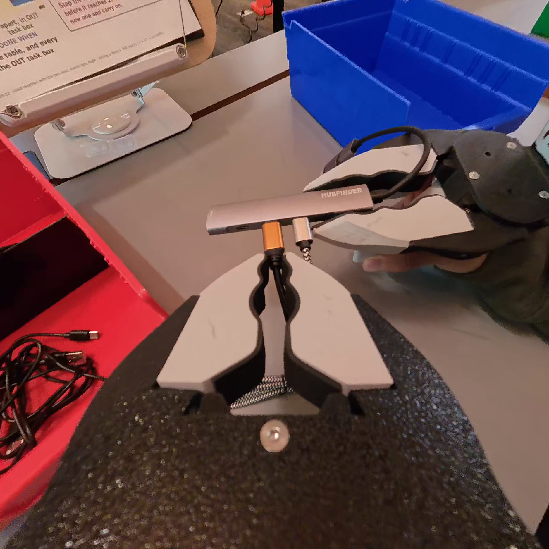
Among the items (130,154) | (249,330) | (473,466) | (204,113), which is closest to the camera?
(473,466)

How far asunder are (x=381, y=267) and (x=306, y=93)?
350 mm

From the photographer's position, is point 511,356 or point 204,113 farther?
point 204,113

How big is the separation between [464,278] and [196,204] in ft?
1.00

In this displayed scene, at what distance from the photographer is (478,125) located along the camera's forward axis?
277 mm

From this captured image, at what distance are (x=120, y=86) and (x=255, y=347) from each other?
35.9 cm

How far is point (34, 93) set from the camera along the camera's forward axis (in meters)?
0.24

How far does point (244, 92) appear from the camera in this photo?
0.44 metres

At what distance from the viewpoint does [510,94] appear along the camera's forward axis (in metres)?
0.30

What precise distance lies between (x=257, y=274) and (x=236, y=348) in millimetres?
41

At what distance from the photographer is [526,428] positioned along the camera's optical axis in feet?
0.60

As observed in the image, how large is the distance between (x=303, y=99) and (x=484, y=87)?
0.25 metres

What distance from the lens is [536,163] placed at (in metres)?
0.15

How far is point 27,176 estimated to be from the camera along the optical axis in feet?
0.88

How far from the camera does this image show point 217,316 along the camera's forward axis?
3.28 inches

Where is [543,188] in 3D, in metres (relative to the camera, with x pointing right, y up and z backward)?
(0.165, 0.052, -0.143)

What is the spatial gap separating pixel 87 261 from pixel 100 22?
0.25 meters

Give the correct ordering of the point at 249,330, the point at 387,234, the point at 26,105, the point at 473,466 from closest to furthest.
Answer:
the point at 473,466 → the point at 249,330 → the point at 387,234 → the point at 26,105

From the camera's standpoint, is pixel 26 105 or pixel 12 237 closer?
pixel 26 105

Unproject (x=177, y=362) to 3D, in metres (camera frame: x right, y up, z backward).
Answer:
(-0.028, -0.026, -0.068)

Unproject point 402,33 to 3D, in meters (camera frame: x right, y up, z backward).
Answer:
(0.212, 0.400, -0.390)

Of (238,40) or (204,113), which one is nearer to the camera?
(204,113)

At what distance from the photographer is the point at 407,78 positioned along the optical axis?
1.341 feet
